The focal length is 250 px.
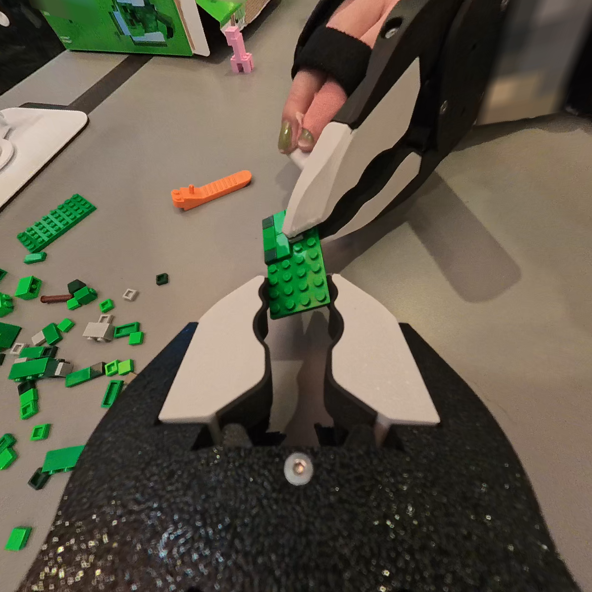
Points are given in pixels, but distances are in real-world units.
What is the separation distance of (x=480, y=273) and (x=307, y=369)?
0.13 meters

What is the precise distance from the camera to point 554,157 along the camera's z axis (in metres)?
0.20

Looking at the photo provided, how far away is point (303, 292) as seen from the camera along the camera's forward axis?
12.3 cm

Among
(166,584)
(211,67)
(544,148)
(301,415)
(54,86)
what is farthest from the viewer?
(54,86)

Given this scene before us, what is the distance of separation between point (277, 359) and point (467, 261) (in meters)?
0.14

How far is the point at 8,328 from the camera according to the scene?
177 mm

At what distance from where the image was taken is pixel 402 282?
6.65 inches

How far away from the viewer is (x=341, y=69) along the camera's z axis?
11.2cm

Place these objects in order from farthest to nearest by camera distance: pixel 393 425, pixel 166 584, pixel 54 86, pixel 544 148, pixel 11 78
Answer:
pixel 11 78 → pixel 54 86 → pixel 544 148 → pixel 393 425 → pixel 166 584

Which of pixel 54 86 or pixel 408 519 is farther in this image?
pixel 54 86

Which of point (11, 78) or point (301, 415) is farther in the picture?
point (11, 78)

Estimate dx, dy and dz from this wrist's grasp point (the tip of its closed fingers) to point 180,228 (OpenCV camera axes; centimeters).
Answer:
(-10.0, -4.9, 6.9)

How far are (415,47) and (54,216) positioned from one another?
302 mm

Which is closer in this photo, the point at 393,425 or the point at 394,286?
the point at 393,425

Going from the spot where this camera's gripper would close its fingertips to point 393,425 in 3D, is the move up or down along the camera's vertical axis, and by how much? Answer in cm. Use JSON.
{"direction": "down", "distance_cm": 4.1}

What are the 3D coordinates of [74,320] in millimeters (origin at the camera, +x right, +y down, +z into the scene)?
(-163, 18, 183)

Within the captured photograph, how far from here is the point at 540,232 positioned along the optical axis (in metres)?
0.17

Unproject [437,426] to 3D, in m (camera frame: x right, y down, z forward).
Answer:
(0.035, 0.032, 0.061)

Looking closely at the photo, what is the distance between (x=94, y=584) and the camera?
0.04 m

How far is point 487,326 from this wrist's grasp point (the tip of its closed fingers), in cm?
11.8

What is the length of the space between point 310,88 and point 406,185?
0.260ft

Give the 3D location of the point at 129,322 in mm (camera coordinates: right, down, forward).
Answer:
(-119, 19, 177)

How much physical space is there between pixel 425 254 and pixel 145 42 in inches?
19.52

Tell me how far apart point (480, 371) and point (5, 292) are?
1.140 feet

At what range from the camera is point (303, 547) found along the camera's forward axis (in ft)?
0.13

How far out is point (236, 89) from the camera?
30.6 cm

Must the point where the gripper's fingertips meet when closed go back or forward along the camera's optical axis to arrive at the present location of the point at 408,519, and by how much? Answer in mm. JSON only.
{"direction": "back", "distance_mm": 101}
